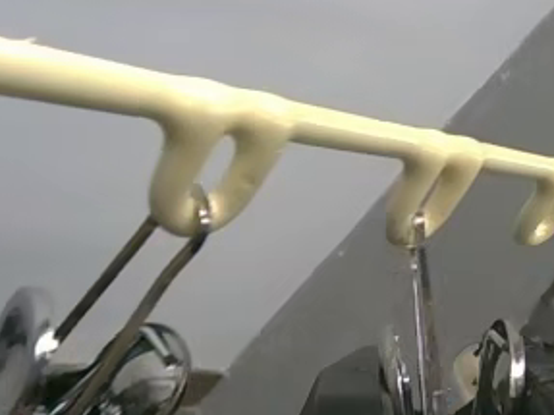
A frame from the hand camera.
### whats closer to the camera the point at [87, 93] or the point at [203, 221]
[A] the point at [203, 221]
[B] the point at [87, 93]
[B]

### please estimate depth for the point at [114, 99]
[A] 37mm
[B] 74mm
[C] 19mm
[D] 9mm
[B]

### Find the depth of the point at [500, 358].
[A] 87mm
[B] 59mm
[A]

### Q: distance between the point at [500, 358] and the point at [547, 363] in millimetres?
6mm

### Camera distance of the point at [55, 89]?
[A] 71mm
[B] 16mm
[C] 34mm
[A]

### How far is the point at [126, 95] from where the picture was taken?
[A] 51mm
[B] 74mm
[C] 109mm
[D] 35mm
[B]

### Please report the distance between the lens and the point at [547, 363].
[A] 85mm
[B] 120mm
[A]

